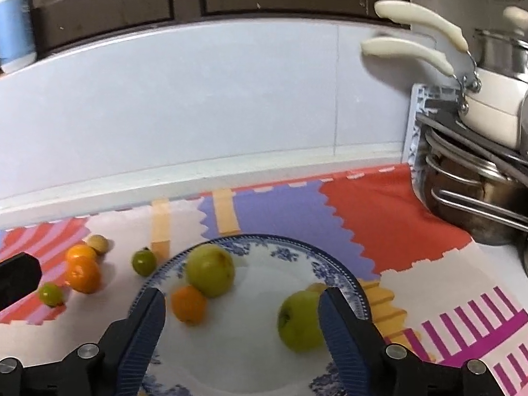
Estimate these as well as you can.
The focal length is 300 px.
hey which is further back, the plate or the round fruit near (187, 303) The round fruit.
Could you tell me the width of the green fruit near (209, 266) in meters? 0.050 meters.
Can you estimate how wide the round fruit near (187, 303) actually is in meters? 0.035 meters.
